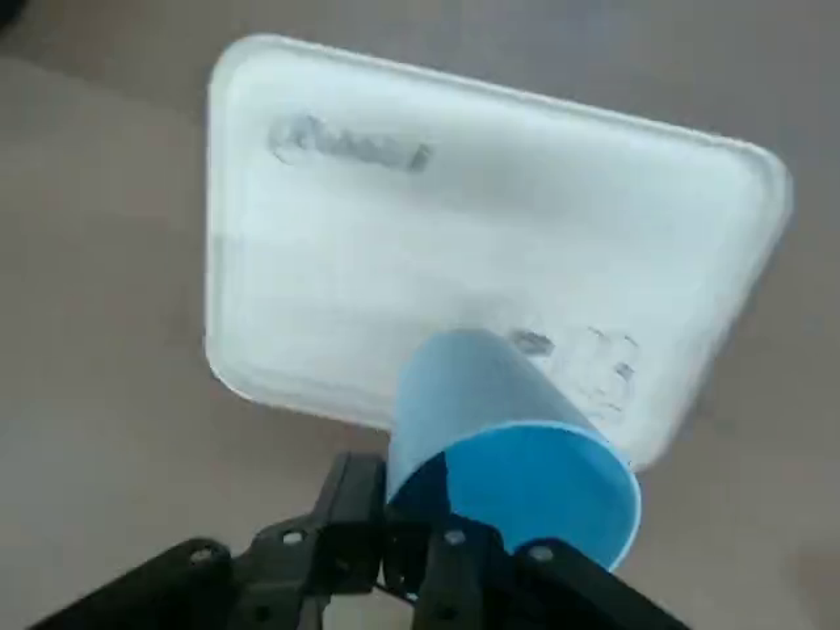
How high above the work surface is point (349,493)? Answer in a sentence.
Relative to the work surface, the height of point (349,493) is 7.8 inches.
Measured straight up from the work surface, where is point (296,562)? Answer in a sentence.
Relative to the work surface, the height of point (296,562) is 8.8 inches.
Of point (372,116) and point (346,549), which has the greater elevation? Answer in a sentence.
The one that's higher is point (346,549).
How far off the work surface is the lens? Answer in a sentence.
The lens's height over the work surface is 11.4 inches.
